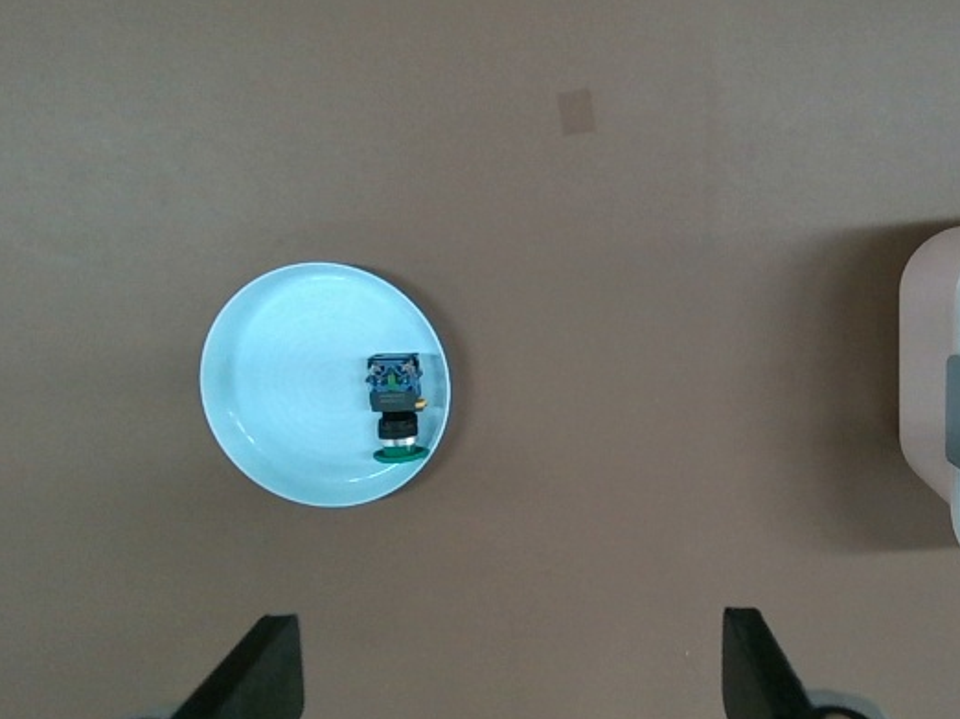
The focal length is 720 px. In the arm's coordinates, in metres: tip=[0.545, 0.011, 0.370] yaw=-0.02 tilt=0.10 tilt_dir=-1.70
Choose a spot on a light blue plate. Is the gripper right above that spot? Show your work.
Light blue plate: at (269, 403)
Spot straight below the gripper: (552, 344)
Offset right in the image ~ -0.215 m
Offset up in the image ~ -0.039 m
Image right, in the arm's axes = (cos(yaw), sin(yaw)) = (cos(-0.02), sin(-0.02)) = (1.000, -0.020)
Image up, in the arm's axes = (-sin(yaw), cos(yaw)) = (0.020, 1.000)
Move = offset right * image right + offset up * image up = -0.215 * (1.000, -0.020) + (-0.039) * (0.020, 1.000) = (-0.216, -0.035) m
Target = tip + move = (0.545, 0.011) + (-0.216, -0.035) = (0.329, -0.024) m
Length of the move = sqrt((-0.216)**2 + (-0.035)**2) = 0.219 m
Lined up (within 0.02 m)? 0.219 >= 0.02, so no
